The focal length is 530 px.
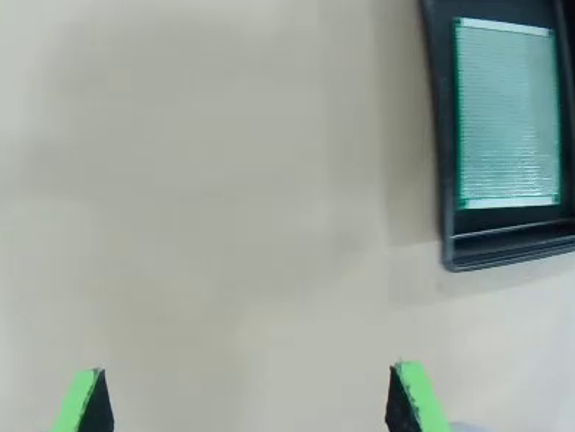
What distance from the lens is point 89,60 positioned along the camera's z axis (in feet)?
0.895

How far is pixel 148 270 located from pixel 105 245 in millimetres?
28

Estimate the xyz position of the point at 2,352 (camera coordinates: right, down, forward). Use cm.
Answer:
(-17.4, 8.5, 28.2)

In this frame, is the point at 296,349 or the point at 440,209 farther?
the point at 296,349

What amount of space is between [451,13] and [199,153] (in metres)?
0.179

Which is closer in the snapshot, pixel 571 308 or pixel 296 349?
pixel 296 349

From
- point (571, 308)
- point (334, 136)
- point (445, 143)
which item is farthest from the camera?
point (571, 308)

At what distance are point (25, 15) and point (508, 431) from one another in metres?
0.429

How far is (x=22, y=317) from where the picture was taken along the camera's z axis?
0.282 meters

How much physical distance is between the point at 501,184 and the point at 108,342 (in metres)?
0.262

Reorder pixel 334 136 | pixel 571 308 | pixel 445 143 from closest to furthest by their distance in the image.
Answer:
pixel 445 143 → pixel 334 136 → pixel 571 308

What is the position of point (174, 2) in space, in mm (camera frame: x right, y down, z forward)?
(-63, -122, 277)

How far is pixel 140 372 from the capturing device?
29.7 centimetres

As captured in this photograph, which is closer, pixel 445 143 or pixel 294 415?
pixel 445 143

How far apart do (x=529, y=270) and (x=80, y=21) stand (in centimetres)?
32.5

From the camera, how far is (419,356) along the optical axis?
0.325 meters

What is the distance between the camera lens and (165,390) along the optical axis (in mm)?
301

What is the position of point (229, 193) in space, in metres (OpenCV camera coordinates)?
(-0.032, -0.013, 0.294)

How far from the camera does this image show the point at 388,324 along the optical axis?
0.319 m

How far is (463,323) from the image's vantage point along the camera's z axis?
32.8cm

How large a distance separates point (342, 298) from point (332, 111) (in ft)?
0.362

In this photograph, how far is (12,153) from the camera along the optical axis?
27.1 centimetres

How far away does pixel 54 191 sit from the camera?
278mm
